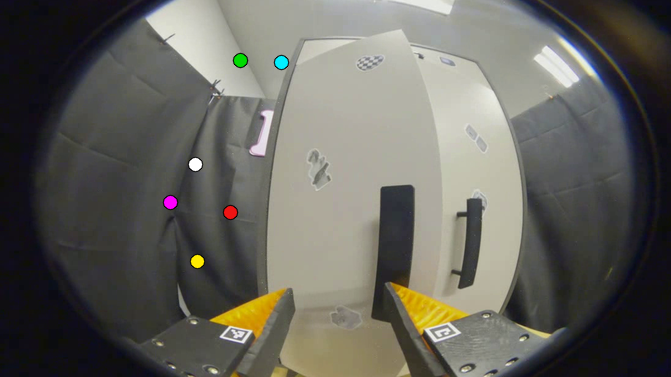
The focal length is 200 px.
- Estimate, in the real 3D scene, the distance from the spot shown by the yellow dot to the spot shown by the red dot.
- 28.8 cm
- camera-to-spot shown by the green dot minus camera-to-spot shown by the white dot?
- 69.6 cm
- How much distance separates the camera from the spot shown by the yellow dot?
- 60.2 cm
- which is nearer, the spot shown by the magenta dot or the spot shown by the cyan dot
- the spot shown by the magenta dot
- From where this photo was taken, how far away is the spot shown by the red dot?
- 68.4 cm
